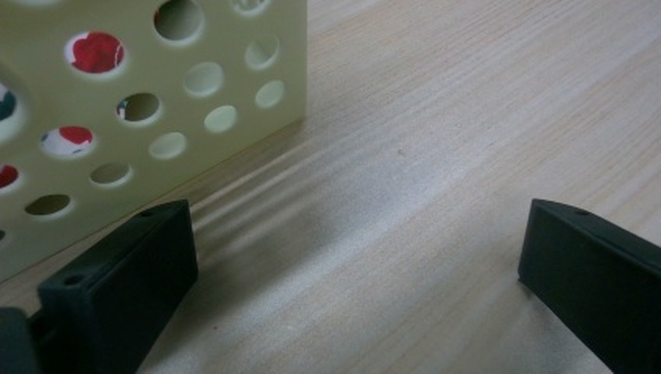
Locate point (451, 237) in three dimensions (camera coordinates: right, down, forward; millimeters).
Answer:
(36, 15, 101)

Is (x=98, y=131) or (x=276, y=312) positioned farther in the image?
(x=276, y=312)

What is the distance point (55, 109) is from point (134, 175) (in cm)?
3.0

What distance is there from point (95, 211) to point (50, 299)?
47 mm

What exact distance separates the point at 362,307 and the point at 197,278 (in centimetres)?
4.7

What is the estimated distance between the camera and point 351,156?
4.41 inches

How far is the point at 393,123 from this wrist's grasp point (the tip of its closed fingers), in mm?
32

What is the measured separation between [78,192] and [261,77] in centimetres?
5.3

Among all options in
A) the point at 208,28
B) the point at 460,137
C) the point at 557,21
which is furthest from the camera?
the point at 557,21

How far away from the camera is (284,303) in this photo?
0.093 metres

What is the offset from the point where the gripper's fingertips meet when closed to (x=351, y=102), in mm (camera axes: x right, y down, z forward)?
(-2, -38, 8)

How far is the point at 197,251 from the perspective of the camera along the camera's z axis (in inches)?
3.84

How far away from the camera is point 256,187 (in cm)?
10.7

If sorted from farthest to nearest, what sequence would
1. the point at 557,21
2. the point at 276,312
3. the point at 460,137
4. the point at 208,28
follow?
the point at 557,21 > the point at 460,137 > the point at 276,312 > the point at 208,28

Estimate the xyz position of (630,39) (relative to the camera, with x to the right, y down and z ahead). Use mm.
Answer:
(120, -59, 135)

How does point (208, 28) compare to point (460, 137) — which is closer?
point (208, 28)

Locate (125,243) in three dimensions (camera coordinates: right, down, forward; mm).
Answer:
(-38, 10, 62)

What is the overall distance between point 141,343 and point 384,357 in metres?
0.057

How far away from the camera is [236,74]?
81mm

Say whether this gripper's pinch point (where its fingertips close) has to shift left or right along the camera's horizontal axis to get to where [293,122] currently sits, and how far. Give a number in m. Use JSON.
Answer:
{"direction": "left", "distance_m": 0.022}

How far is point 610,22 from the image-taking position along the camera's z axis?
0.139 metres

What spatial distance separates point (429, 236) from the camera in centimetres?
10.1

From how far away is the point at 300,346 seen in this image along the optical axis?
0.290ft

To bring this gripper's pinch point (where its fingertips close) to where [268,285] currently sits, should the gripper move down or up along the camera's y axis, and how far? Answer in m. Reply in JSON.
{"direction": "down", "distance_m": 0.020}

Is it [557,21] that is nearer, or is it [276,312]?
[276,312]

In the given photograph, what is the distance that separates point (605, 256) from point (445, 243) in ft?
0.137

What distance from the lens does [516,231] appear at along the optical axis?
0.102 meters
